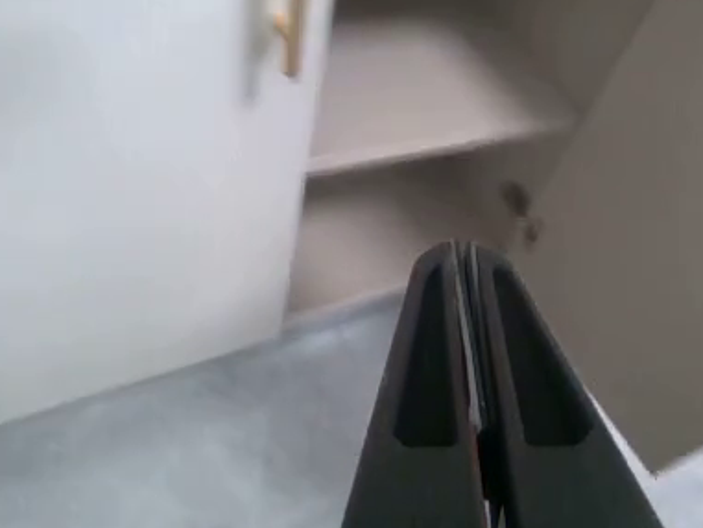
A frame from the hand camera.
the spot at [500, 159] depth estimate: 0.866 m
the spot at [87, 492] observed depth: 0.777 m
measured depth of the spot at [502, 41]: 0.807 m
the spot at [178, 12] range from camera: 0.398 m
range to the spot at [685, 72]: 0.599 m
3D dist the spot at [34, 377] to the spot at [685, 72]: 0.741 m
the spot at [34, 377] depth: 0.645 m
distance camera to the spot at [440, 135]: 0.671 m
